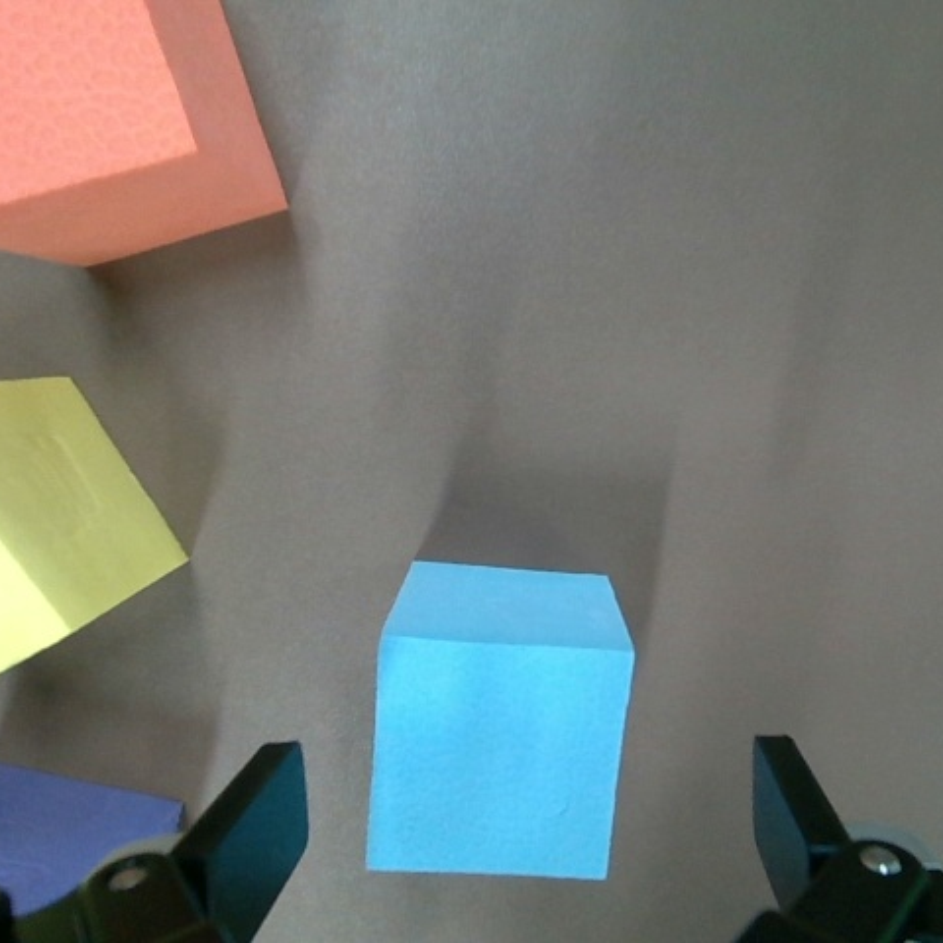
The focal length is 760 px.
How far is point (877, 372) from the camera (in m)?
0.23
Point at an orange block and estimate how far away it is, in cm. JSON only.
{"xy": [95, 118], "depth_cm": 14.6}
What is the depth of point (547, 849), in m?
0.17
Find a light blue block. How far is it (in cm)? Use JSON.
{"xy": [501, 718], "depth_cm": 16.6}
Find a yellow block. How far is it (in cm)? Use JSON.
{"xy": [36, 521], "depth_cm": 17.4}
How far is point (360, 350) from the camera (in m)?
0.22
